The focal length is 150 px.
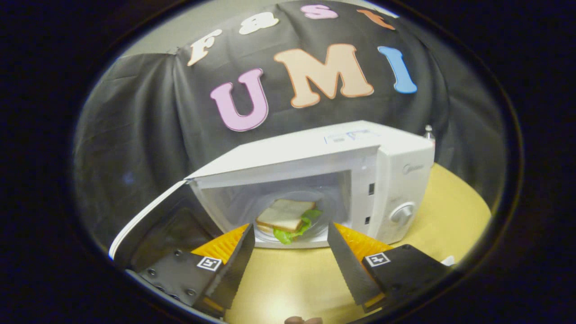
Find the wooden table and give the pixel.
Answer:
(288,279)

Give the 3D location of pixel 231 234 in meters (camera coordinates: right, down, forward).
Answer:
(-0.053, 0.074, 0.112)

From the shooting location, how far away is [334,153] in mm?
170

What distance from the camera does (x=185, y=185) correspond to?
0.207 meters

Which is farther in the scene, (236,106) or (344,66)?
(236,106)

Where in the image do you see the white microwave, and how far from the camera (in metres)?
(396, 171), 0.140 metres

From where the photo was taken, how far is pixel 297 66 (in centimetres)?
44.7

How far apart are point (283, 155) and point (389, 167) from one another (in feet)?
0.494

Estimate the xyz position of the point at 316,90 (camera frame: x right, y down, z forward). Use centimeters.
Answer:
(10.8, -33.0, 48.3)

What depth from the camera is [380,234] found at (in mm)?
188

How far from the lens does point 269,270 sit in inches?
9.09

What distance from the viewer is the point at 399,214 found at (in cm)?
15.8

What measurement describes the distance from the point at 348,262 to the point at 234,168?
0.635 ft

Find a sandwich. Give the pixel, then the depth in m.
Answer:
(285, 215), 0.307 m

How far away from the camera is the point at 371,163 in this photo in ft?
0.553

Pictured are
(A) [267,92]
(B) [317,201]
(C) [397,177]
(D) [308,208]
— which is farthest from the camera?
(A) [267,92]

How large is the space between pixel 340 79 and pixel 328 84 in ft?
0.183

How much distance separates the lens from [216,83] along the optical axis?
517 millimetres

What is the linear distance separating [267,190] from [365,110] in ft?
1.671

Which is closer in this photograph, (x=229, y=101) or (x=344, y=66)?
(x=344, y=66)
